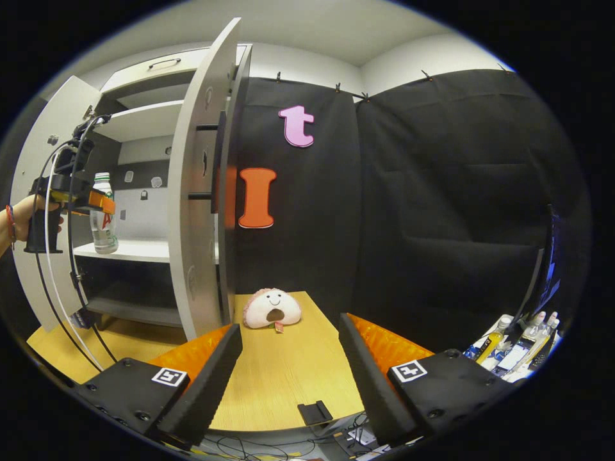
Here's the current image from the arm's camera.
Where along the depth axis is point (263,125), counting from the camera? Report lengths in inches.
29.2 in
Where along the depth axis is the wooden table seen at (284,384), counting from the camera? Report lengths in inches.
12.2 in
Where along the depth axis is point (282,362), counting from the camera? Report lengths in inches.
15.8 in
